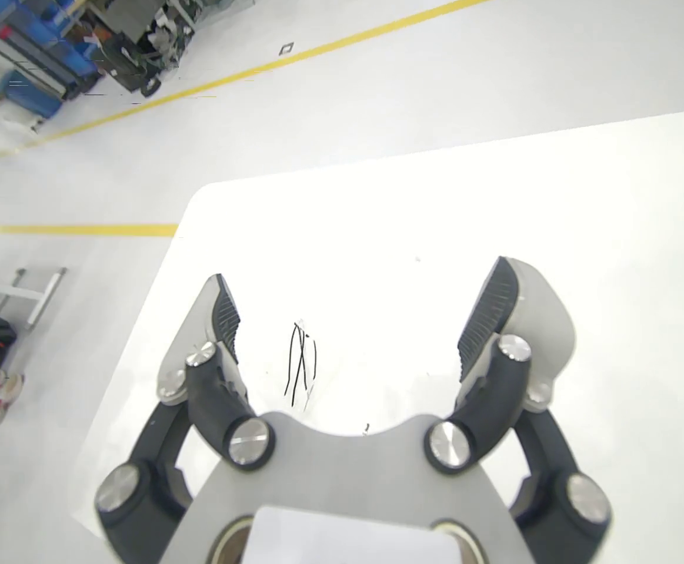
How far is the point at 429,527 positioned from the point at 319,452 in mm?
24

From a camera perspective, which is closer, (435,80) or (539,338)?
(539,338)

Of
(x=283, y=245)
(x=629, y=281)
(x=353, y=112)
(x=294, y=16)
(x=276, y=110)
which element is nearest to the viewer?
(x=629, y=281)

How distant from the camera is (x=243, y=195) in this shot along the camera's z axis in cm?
52.3

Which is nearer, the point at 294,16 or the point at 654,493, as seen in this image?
the point at 654,493

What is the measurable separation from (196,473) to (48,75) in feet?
18.323

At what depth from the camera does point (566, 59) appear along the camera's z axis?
1.009m

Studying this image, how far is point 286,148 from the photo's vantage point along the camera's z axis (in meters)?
1.575

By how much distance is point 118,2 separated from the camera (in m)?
2.442

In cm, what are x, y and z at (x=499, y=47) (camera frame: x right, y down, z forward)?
(77.9, -116.3, 116.3)

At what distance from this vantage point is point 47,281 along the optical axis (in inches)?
85.27

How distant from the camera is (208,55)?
2.497 meters

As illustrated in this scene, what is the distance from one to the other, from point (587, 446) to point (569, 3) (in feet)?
6.245

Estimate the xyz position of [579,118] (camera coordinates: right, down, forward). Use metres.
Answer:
(0.920, -0.635, 0.922)

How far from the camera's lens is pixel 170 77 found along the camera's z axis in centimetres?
267.4

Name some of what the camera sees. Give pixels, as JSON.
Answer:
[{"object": "tie", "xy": [303, 362]}]

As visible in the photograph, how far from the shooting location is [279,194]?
1.575 ft

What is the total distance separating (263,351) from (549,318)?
0.367 metres
